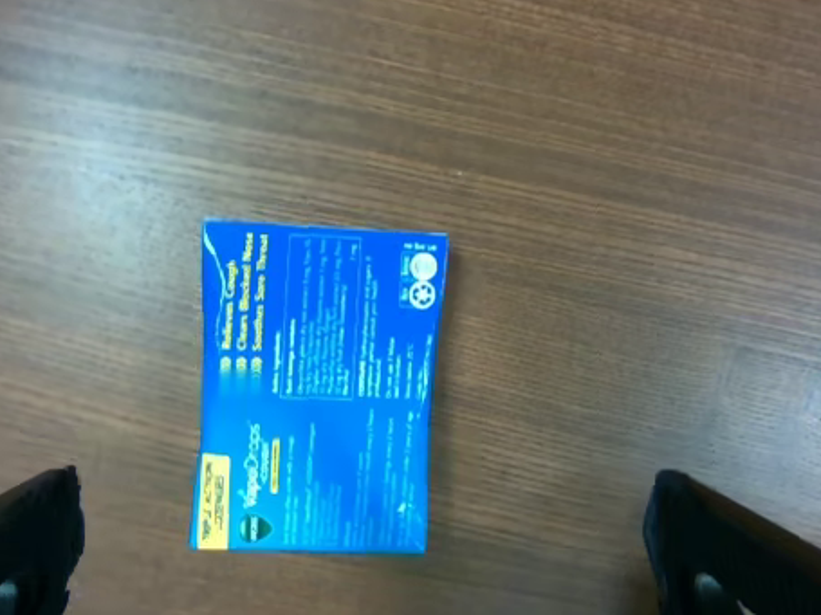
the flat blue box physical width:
76 mm.
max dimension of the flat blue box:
109 mm.
